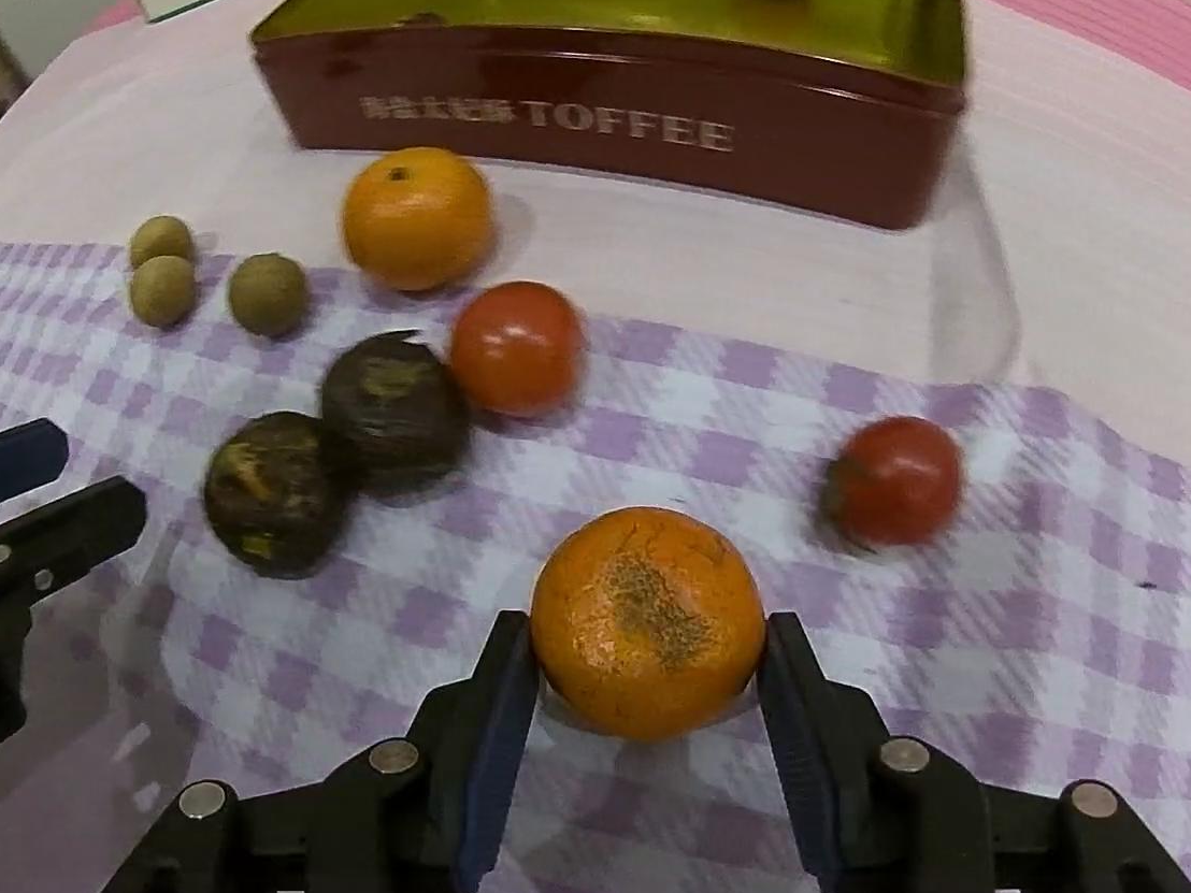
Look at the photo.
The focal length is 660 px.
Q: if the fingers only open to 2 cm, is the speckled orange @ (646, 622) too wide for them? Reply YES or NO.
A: YES
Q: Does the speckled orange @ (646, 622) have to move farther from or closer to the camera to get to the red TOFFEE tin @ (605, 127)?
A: farther
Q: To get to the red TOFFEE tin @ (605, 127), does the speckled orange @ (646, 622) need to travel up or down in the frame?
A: up
